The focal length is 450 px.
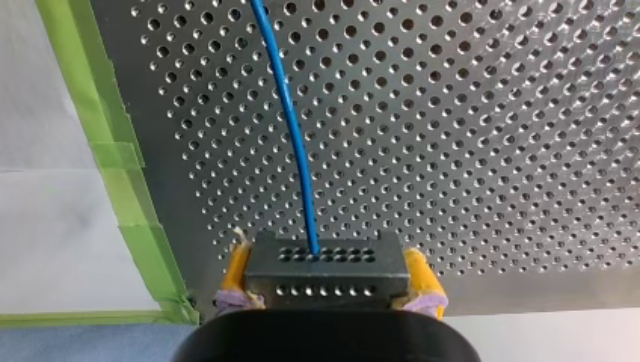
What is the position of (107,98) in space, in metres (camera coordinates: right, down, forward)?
(-0.171, -0.076, 0.365)

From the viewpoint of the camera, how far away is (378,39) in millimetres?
328

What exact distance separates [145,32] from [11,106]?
145mm

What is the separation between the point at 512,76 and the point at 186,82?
0.810 feet

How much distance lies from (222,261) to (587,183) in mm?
349

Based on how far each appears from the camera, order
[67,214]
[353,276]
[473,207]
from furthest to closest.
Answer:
[67,214] > [473,207] > [353,276]

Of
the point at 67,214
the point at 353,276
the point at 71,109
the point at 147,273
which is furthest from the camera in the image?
the point at 147,273

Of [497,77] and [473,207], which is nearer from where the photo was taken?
[497,77]

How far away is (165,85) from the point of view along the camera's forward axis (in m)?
0.356

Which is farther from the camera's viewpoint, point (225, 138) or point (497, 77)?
point (225, 138)

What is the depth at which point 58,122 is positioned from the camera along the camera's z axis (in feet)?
1.258

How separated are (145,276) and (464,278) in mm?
334

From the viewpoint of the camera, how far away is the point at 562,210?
0.409 metres

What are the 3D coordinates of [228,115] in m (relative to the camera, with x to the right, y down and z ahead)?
(-0.076, -0.064, 0.368)

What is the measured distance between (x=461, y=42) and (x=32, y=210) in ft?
1.372

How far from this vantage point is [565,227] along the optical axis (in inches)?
16.66

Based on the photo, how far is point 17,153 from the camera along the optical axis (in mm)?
406

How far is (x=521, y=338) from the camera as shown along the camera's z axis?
52.0cm

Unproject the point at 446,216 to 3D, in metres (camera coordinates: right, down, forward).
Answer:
(0.114, 0.021, 0.419)

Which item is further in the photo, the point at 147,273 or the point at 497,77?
the point at 147,273

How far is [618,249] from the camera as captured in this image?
0.432m

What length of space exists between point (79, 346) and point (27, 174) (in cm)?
32.3

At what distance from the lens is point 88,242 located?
0.463 m
